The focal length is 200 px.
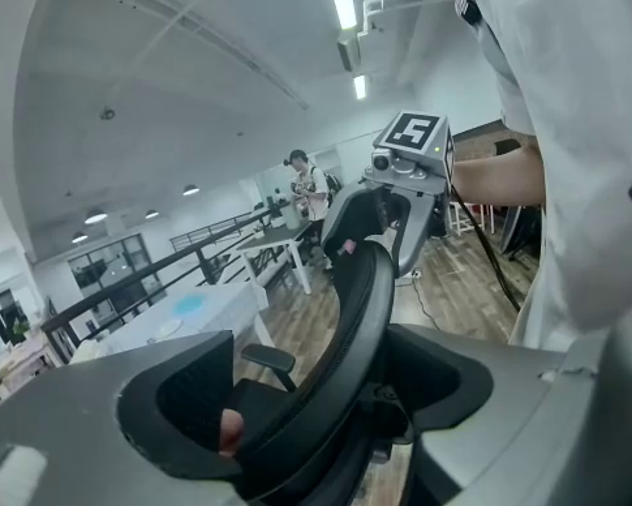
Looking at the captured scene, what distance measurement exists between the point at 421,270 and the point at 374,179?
8.220 feet

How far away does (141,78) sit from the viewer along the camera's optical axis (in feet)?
5.655

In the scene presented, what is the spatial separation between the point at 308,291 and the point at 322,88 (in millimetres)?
5220

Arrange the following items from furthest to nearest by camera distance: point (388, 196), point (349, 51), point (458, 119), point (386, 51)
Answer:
point (458, 119) > point (386, 51) > point (349, 51) > point (388, 196)

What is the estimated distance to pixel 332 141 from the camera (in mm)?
5906

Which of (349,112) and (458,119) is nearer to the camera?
(458,119)

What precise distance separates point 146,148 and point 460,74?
7.601 meters

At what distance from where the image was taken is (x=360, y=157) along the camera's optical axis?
6.029m

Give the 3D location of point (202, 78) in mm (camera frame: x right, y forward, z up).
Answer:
(-2087, 2470, 3189)

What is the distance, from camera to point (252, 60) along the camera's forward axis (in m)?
2.314

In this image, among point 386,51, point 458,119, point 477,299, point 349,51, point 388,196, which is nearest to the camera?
point 388,196

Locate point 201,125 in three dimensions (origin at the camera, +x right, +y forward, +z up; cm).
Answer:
(-309.5, 414.5, 338.8)

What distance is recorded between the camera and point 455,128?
139.78 inches

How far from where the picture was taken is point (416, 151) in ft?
0.604

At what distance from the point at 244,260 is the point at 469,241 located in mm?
3358

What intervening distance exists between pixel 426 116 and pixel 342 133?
22.112 feet

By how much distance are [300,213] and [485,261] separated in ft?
8.779

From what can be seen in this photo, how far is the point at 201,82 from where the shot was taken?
2.572 meters

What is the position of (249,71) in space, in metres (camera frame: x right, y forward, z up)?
(-1.258, 2.748, 3.509)

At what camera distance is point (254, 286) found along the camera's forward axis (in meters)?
1.420

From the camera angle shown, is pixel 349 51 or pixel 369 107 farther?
pixel 369 107

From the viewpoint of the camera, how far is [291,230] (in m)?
2.909

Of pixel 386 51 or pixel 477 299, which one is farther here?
pixel 386 51
